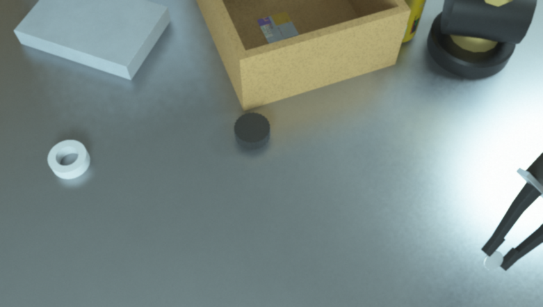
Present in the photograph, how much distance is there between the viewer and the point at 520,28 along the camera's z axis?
31.21 inches

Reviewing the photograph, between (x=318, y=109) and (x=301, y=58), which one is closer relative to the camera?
(x=301, y=58)

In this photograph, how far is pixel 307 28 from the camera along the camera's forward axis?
3.060 feet

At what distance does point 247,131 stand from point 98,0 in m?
0.359

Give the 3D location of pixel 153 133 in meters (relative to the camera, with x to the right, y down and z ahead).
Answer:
(-0.177, -0.029, 0.830)

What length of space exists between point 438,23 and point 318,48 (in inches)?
9.36

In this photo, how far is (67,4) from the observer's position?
921 millimetres

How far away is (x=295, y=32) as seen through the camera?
0.927 metres

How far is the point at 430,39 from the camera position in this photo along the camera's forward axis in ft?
2.927

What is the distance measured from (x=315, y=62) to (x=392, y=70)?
0.494ft

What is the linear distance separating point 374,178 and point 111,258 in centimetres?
37.9

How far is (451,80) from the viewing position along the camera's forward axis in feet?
2.887

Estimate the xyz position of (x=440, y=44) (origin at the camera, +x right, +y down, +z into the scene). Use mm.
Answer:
(266, -172, 872)

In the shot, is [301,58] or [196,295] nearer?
[196,295]

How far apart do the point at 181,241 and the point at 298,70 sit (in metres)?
0.298

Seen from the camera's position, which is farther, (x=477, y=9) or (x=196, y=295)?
(x=477, y=9)

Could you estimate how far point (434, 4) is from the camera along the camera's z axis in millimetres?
964

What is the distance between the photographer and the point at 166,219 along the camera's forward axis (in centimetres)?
75.9

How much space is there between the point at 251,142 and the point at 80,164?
24.4cm

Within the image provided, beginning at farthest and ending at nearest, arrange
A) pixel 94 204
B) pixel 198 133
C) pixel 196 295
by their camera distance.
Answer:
pixel 198 133 > pixel 94 204 > pixel 196 295

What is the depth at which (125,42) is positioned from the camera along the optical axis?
0.878 metres

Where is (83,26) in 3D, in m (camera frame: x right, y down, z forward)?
(-0.305, -0.206, 0.896)

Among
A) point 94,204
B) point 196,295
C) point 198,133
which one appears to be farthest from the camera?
point 198,133
